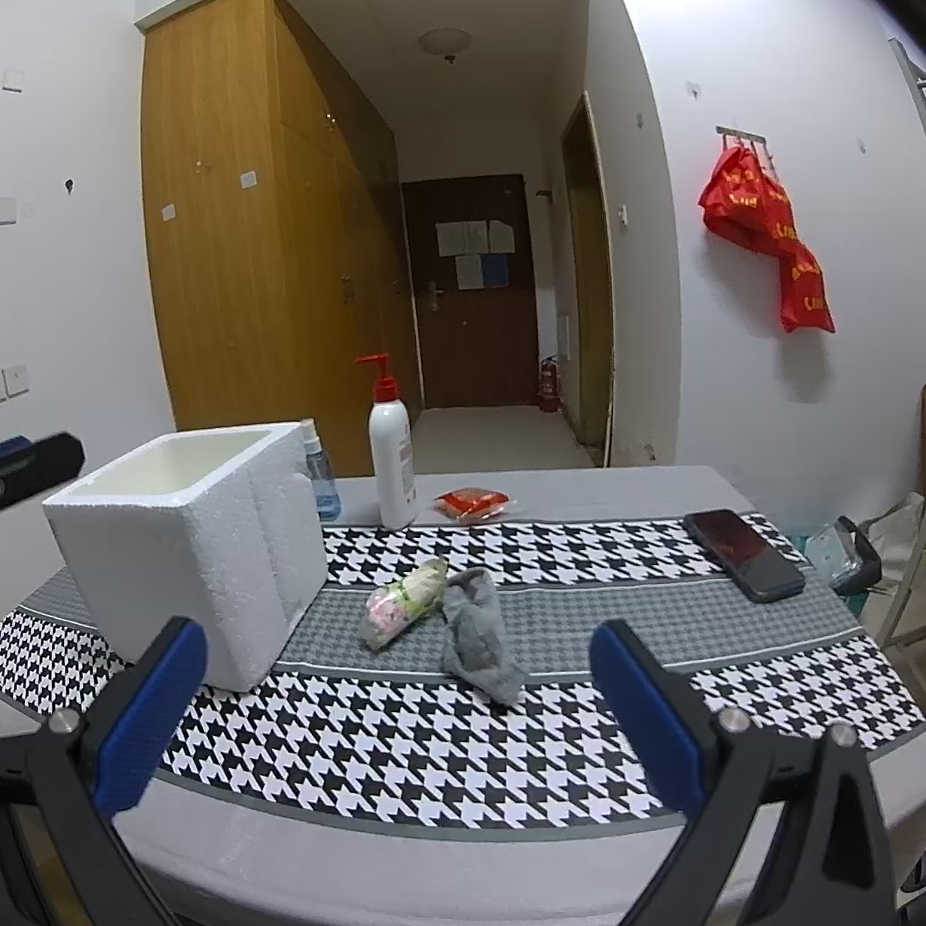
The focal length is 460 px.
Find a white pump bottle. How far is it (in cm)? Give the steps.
Position in the image: (395, 459)
Opposite edges: (379, 354), (403, 527)
Size in the image = √((403 - 379)² + (527 - 354)²) = 175 px
Actual size ≈ 20.1 cm
Depth = focal length × actual size / size in the image = 460 × 20.1 / 175 = 52.8 cm
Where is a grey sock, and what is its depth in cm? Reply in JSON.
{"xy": [480, 640], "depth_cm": 30.1}
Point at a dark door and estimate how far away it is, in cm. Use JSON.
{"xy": [469, 293], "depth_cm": 367.6}
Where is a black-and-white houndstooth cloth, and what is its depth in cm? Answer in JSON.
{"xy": [435, 745], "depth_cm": 26.5}
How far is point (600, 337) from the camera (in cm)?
256.0
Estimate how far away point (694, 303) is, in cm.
110.4
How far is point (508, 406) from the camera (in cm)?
402.0
